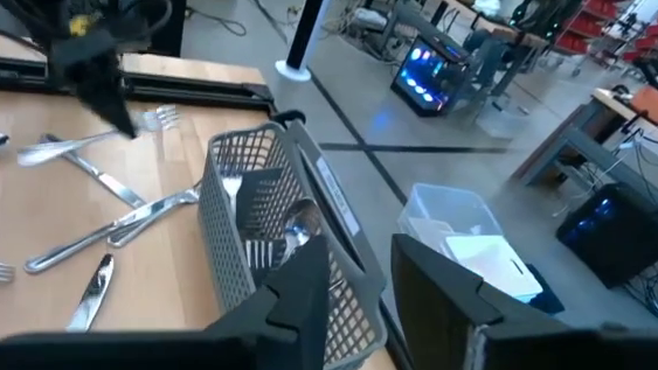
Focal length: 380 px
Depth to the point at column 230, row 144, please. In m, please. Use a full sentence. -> The depth of the point at column 230, row 144 is 0.50 metres.
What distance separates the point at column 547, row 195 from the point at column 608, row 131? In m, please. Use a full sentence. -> The distance from the point at column 547, row 195 to the point at column 608, row 131 is 0.60 metres.
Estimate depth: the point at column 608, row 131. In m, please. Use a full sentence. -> As far as I can tell, the point at column 608, row 131 is 2.72 metres from the camera.
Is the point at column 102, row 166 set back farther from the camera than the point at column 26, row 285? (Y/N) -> Y
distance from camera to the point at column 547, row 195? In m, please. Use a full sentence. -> The point at column 547, row 195 sits 2.94 metres from the camera.
